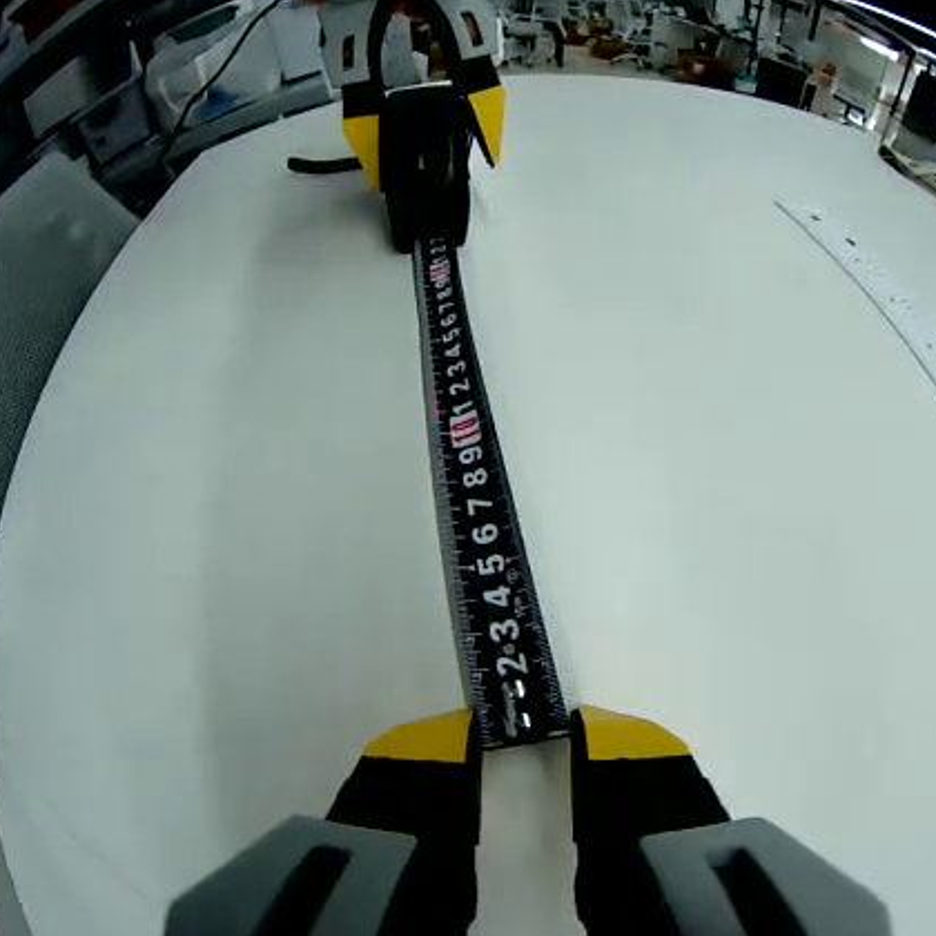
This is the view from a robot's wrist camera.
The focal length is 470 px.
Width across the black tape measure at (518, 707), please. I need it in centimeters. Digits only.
2.3
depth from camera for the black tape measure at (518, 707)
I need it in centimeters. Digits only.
11.3
